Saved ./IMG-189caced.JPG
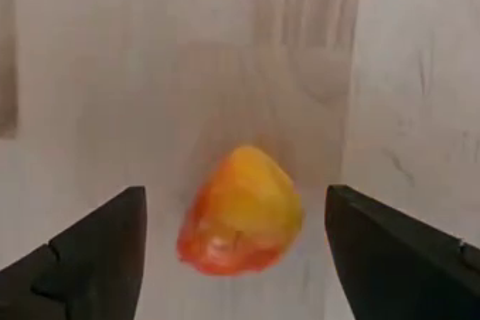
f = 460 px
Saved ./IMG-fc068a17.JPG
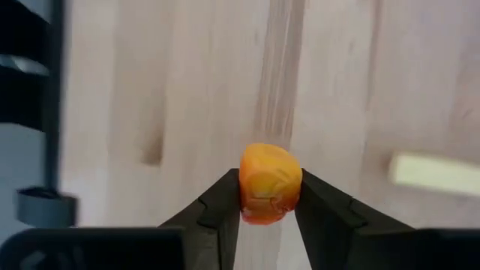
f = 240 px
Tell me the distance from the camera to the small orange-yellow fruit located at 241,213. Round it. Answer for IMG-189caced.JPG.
11 centimeters
